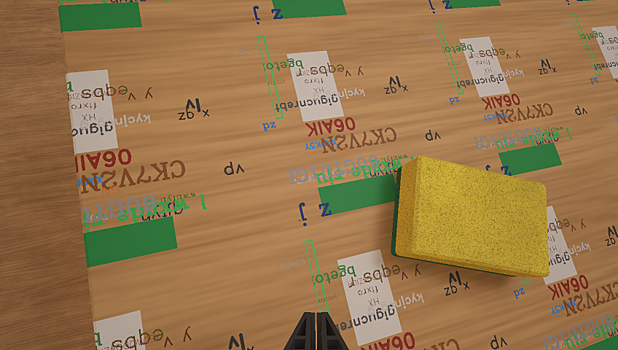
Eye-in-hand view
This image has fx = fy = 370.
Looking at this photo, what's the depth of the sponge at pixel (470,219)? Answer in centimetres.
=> roughly 23.9 centimetres
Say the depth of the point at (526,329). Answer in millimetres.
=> roughly 264 millimetres
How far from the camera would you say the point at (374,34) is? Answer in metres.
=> roughly 0.299 metres
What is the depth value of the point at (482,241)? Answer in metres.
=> roughly 0.237 metres
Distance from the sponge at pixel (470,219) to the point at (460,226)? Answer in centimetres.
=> roughly 0.9 centimetres
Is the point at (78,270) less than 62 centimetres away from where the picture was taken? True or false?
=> false
